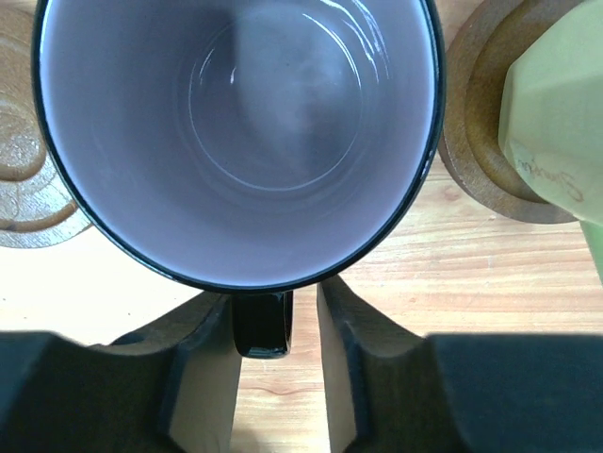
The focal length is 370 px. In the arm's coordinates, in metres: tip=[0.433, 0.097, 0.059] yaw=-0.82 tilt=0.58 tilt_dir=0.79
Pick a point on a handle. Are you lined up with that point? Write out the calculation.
Handle: pixel (262, 318)
Spot straight below the gripper: (282, 272)
Offset right in the picture ≈ -0.004 m
Offset up in the picture ≈ 0.001 m
Picture right, in the arm's axes = (cos(yaw), sin(yaw)) = (cos(-0.82), sin(-0.82)) = (0.682, -0.731)
Picture up, in the arm's axes = (-sin(yaw), cos(yaw)) = (0.731, 0.682)
Move = offset right × picture right + offset up × picture up = -0.004 × (0.682, -0.731) + 0.001 × (0.731, 0.682) = (-0.002, 0.004) m
New position = tip + move = (0.433, 0.097) + (-0.002, 0.004) = (0.431, 0.101) m
Distance to move = √((-0.002)² + 0.004²) = 0.004 m
Lined up (within 0.02 m)? 0.004 < 0.02, so yes
